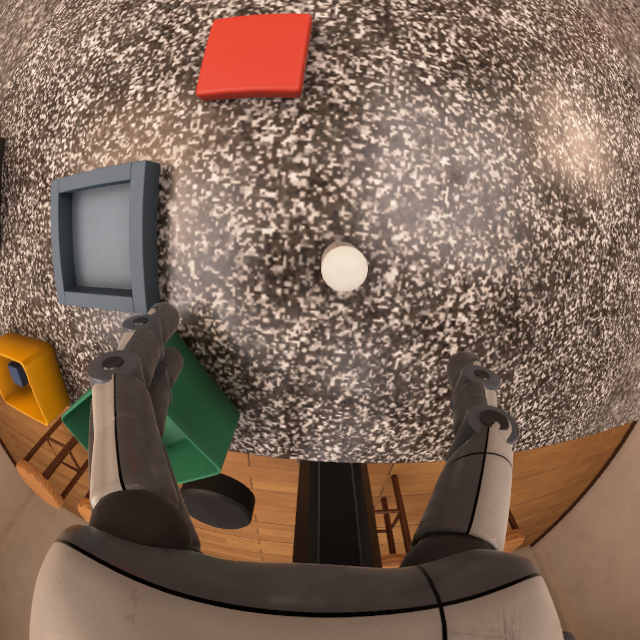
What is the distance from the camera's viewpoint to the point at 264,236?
21.4 cm

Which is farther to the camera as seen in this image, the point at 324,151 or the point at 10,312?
the point at 10,312

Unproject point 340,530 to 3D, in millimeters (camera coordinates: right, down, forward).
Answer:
(64, 656, 707)

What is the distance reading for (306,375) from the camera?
0.259 m

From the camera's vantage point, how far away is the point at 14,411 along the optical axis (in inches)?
63.73

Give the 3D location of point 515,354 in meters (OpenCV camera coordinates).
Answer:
(0.211, 0.037, 0.252)

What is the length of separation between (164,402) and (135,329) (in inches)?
1.20

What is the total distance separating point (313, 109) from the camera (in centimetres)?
17.6

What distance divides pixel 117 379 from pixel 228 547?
10.606ft

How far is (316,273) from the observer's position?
0.736 feet

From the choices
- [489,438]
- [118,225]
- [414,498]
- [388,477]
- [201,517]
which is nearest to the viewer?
[489,438]

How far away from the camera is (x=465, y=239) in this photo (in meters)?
0.212

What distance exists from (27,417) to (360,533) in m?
3.250

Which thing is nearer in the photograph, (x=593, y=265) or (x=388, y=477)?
(x=593, y=265)

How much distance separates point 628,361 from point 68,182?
0.784 meters

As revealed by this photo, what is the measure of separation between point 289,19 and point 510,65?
0.207 m

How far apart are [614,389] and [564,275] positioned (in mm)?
303

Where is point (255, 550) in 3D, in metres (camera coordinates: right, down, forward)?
(-0.648, 2.316, 2.114)

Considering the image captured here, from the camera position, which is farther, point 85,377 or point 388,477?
point 388,477

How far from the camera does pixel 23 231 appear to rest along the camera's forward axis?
0.650 ft

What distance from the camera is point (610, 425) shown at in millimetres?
317

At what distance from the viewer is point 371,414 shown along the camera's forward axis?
276mm

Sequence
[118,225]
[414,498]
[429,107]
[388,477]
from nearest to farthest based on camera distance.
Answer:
[429,107]
[118,225]
[388,477]
[414,498]
